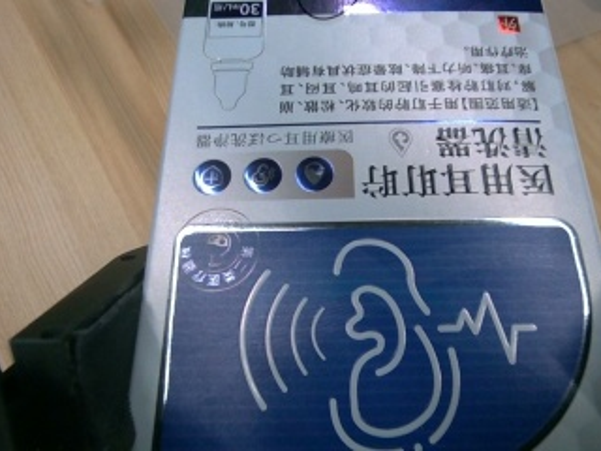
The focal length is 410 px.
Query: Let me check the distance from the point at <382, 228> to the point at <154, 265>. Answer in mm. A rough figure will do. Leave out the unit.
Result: 41
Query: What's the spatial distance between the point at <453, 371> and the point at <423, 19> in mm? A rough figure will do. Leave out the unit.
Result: 71
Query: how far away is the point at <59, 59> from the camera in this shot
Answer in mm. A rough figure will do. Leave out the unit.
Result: 276
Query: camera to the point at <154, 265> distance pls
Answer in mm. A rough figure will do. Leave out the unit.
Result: 74
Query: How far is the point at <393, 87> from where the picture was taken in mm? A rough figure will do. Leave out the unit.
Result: 81
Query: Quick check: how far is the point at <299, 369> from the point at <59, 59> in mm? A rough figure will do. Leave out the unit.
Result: 292
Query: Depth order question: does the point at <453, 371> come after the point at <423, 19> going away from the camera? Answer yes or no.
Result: No
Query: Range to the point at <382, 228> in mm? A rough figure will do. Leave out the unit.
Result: 72
